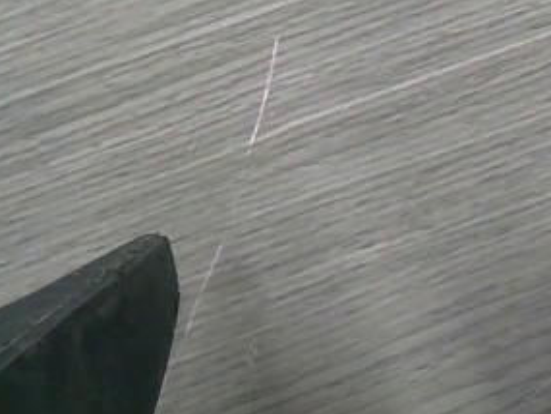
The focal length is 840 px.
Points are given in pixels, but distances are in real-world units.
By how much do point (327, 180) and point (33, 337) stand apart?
97mm

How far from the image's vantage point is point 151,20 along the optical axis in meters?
0.215

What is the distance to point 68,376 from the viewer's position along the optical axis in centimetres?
11.4

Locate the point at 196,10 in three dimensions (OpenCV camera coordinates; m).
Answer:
(-0.019, -0.049, 0.213)

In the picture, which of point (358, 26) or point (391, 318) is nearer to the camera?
point (391, 318)

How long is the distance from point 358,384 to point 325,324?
15 mm

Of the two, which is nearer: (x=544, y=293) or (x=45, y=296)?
(x=45, y=296)

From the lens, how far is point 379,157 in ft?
0.628

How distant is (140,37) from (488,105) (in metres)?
0.087

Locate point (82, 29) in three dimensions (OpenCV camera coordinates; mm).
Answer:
(-46, -44, 218)

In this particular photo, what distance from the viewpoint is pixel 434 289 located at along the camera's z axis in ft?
0.588

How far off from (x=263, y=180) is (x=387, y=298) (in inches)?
1.56

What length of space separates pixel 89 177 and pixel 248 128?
3.8cm

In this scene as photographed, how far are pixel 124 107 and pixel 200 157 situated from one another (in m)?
0.023

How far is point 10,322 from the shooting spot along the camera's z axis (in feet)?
0.367

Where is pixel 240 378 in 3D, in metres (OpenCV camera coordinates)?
(-0.006, 0.036, 0.181)

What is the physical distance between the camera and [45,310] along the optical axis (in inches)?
4.55

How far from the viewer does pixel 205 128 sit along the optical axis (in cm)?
20.2

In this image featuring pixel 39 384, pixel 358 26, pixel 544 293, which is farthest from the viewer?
pixel 358 26

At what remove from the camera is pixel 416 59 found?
0.198m

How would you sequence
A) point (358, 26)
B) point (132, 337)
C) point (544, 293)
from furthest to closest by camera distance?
point (358, 26) > point (544, 293) > point (132, 337)

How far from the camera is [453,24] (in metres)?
0.199

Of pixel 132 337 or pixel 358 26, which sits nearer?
pixel 132 337
